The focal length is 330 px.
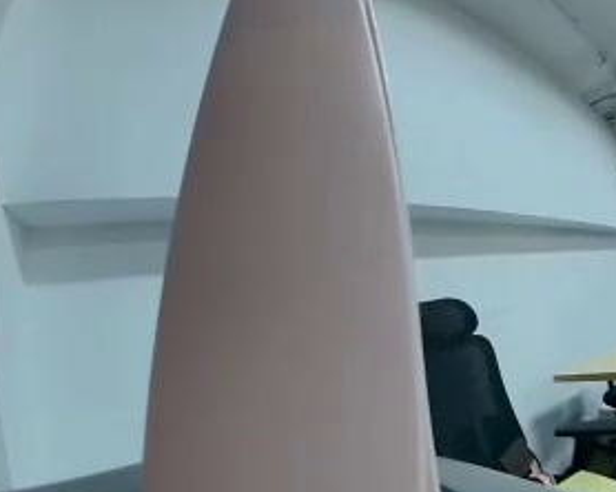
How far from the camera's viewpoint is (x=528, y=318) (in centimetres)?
149.4

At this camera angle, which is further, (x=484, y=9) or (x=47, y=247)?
(x=484, y=9)

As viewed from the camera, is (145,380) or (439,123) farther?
(439,123)

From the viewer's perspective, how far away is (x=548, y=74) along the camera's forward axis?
260.5 centimetres

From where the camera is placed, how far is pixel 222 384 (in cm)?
6.5

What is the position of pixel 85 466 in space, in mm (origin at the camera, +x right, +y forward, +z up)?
(-535, 606, -515)

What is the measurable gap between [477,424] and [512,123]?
1.69 metres

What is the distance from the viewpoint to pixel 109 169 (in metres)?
0.72

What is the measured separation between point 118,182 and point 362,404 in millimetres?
826

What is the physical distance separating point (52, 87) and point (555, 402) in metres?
2.42

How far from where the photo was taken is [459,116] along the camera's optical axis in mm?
1484

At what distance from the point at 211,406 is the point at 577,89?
4.47m

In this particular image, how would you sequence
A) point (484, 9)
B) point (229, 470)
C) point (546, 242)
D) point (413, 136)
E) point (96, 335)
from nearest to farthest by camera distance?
point (229, 470)
point (96, 335)
point (413, 136)
point (546, 242)
point (484, 9)

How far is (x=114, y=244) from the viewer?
2.707ft

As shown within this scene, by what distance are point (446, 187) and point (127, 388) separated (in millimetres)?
1258

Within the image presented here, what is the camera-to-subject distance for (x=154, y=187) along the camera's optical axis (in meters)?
0.76

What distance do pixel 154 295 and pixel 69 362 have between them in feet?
0.89

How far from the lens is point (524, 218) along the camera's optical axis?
1.54 meters

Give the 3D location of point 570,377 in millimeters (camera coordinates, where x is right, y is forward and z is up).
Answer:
(1121, 1139, -536)

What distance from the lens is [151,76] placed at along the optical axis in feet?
2.78

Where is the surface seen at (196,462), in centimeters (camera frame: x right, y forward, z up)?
(-2.3, 5.7, -4.3)

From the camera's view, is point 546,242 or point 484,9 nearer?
point 546,242

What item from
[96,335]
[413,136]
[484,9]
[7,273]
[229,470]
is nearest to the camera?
[229,470]
